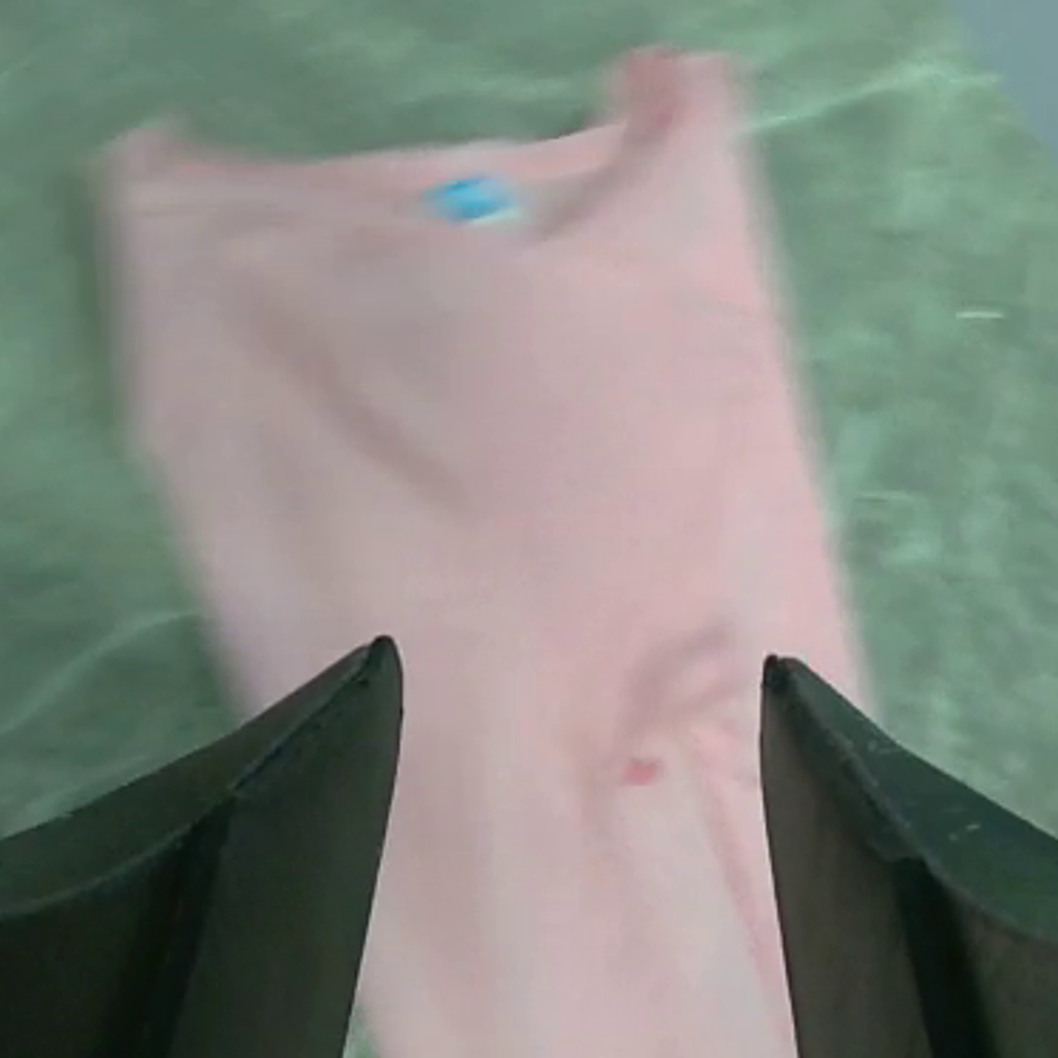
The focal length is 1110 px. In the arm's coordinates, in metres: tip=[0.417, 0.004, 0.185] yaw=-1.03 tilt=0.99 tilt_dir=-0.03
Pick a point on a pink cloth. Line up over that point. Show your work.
Pink cloth: at (509, 449)
Where the gripper would land: (167, 551)
Error right in the picture ≈ 0.102 m
Error up in the picture ≈ 0.025 m
Picture right, in the arm's axes = (cos(yaw), sin(yaw)) = (cos(-1.03), sin(-1.03)) = (0.515, -0.857)
Picture up, in the arm's axes = (-sin(yaw), cos(yaw)) = (0.857, 0.515)
Move = error right × picture right + error up × picture up = 0.102 × (0.515, -0.857) + 0.025 × (0.857, 0.515) = (0.074, -0.075) m
Target = tip + move = (0.417, 0.004) + (0.074, -0.075) = (0.491, -0.071) m
Distance to move = √(0.074² + (-0.075)²) = 0.105 m
Lined up to begin with (within 0.02 m)? 0.105 ≥ 0.02, so no
